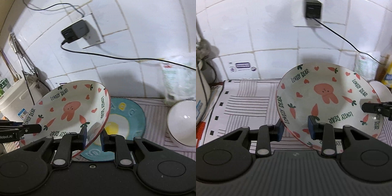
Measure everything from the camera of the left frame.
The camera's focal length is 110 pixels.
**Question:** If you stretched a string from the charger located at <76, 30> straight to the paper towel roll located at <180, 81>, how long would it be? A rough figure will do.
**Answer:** ~27 centimeters

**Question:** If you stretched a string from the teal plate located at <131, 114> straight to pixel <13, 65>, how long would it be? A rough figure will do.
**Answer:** ~81 centimeters

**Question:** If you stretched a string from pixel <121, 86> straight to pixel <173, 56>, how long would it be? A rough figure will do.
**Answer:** ~20 centimeters

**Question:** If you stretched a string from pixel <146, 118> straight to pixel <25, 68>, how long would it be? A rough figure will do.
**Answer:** ~66 centimeters

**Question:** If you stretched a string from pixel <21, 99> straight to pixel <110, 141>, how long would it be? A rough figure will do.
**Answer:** ~51 centimeters

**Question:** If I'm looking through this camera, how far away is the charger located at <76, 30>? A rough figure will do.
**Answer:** ~23 centimeters

